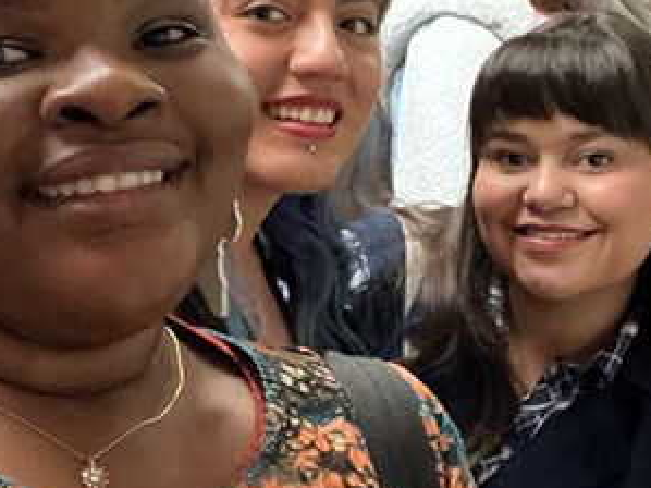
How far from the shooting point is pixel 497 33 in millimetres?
1590

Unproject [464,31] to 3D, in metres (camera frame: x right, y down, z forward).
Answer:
(0.18, -0.28, 1.57)

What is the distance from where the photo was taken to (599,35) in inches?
50.8

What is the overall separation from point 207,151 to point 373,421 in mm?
204

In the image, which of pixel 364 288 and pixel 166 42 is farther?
pixel 364 288

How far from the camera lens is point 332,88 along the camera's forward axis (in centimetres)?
108

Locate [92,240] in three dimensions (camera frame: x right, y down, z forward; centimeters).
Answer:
(-10, 0, 57)

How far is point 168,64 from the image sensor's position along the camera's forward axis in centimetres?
59

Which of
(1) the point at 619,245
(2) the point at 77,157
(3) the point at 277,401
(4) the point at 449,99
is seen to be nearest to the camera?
(2) the point at 77,157

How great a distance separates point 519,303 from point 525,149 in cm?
17

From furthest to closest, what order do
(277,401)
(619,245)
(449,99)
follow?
(449,99) > (619,245) > (277,401)

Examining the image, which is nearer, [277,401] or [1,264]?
[1,264]

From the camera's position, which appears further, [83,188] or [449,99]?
[449,99]

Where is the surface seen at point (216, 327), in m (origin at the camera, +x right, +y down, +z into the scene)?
(-0.09, 0.07, 1.05)

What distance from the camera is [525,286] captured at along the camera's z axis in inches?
51.4

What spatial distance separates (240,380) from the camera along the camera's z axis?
71cm

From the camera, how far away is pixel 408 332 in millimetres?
1352

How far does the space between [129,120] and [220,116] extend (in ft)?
0.18

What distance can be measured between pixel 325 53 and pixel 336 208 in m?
0.32

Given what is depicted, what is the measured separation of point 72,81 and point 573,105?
821 millimetres

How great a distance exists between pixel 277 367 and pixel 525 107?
66 centimetres

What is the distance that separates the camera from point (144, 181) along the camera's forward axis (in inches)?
22.7

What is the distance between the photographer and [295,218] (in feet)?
4.08
